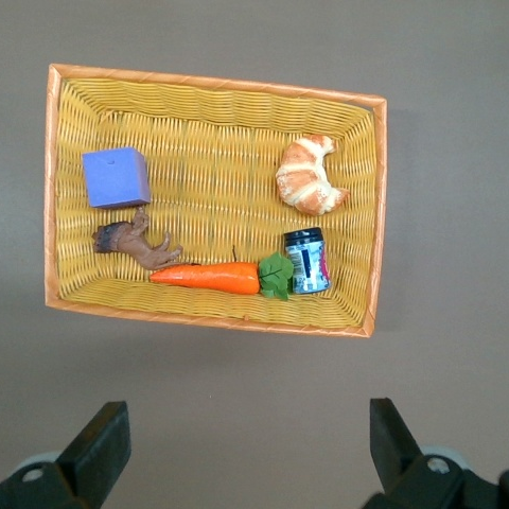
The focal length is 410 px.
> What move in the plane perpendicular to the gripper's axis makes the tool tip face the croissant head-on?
Shift 4.6 cm to the right and 10.3 cm up.
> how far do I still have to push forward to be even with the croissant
Something like 34.8 cm.
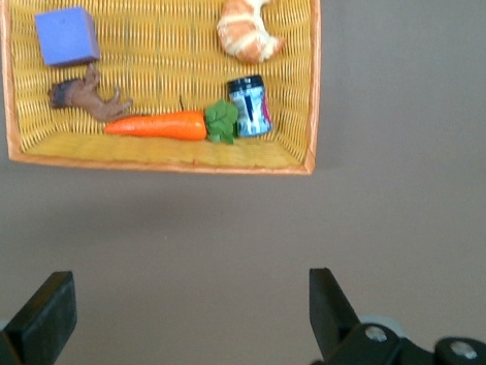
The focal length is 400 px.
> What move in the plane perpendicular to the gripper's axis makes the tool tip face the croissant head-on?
Shift 4.5 cm to the right and 13.9 cm up.
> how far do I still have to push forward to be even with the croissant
Something like 37.1 cm.
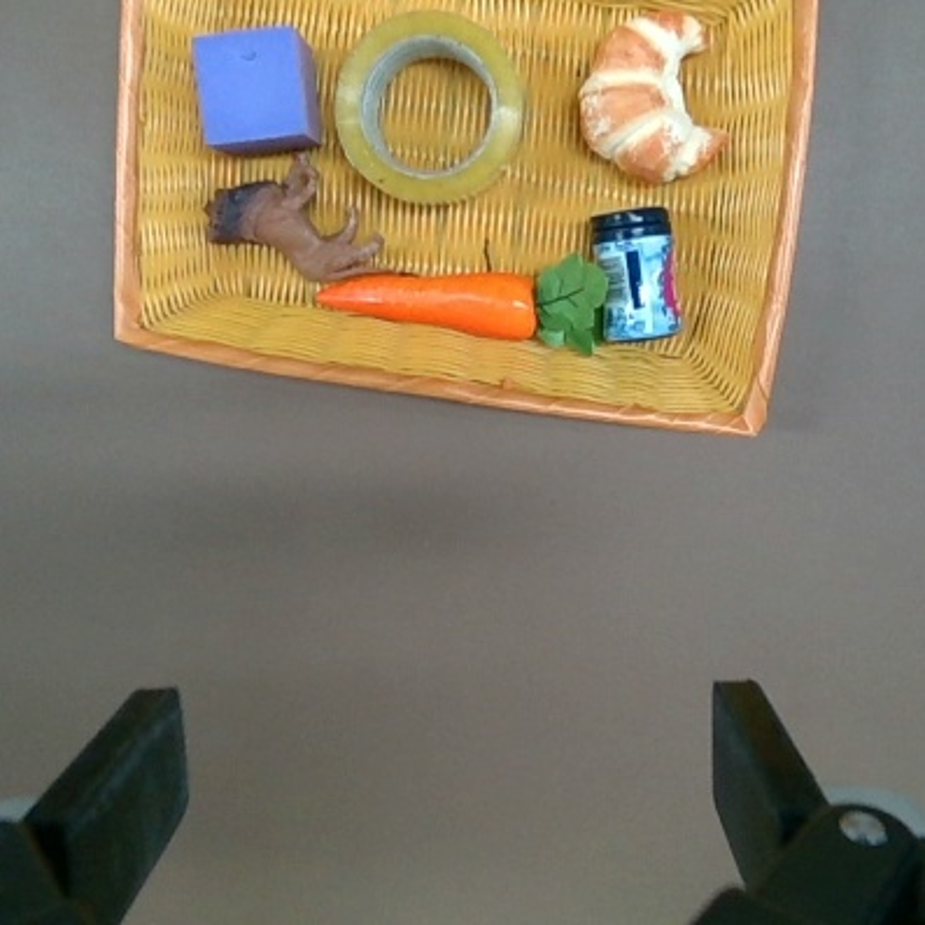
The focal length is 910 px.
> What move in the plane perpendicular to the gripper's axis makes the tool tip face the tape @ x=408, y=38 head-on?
Shift 4.6 cm to the left and 21.1 cm up.
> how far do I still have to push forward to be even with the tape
Something like 39.5 cm.
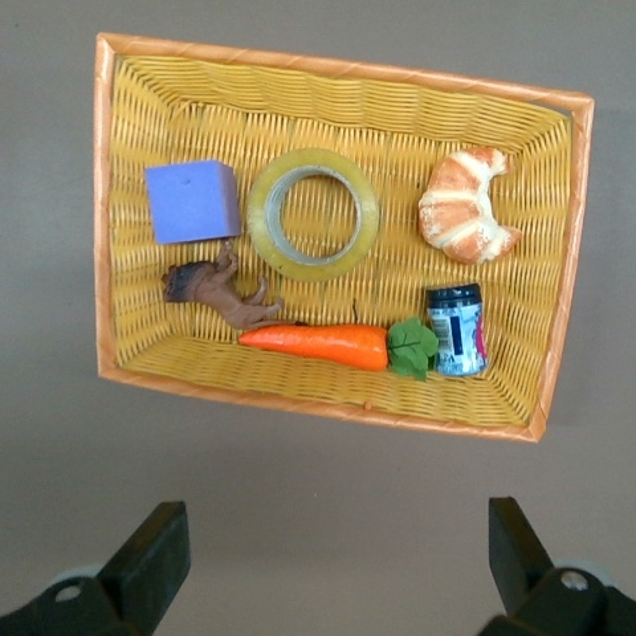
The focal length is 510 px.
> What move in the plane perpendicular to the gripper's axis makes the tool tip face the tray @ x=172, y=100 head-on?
Shift 16.6 cm to the left and 22.1 cm up.
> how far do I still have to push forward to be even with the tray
Something like 31.9 cm.
